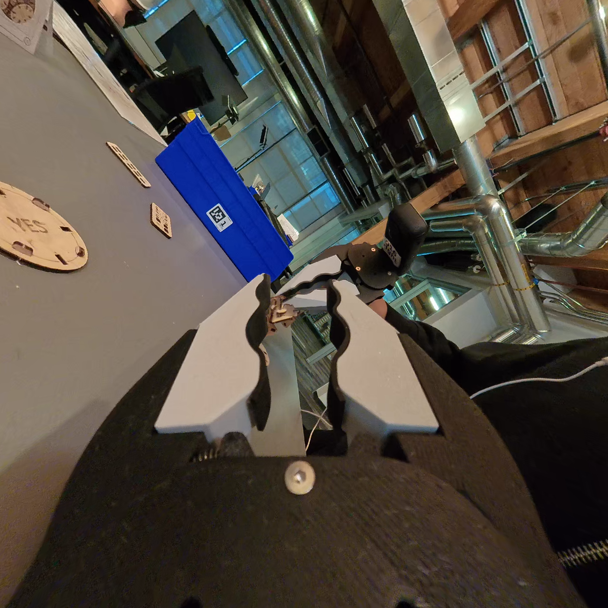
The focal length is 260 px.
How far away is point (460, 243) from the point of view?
3.236 metres

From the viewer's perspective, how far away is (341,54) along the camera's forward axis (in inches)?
152.46

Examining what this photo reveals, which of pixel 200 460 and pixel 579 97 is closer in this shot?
pixel 200 460

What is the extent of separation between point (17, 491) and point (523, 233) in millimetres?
3155

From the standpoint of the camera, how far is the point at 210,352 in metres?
0.084

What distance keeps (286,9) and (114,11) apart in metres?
3.246

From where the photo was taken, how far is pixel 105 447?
58 millimetres

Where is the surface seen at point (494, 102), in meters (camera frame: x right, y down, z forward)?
(1.936, -2.055, 2.597)

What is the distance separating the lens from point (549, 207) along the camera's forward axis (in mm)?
2601

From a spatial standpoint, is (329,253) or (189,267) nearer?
(189,267)

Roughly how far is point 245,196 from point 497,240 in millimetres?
2797

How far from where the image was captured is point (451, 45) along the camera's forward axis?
6.919ft

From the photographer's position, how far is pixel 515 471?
0.056 m

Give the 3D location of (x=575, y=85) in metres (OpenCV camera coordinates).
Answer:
(2.211, -1.778, 2.077)

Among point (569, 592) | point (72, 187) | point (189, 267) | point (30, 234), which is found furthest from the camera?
point (189, 267)

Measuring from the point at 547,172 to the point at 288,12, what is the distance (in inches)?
166.34

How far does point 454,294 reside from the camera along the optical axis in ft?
12.529
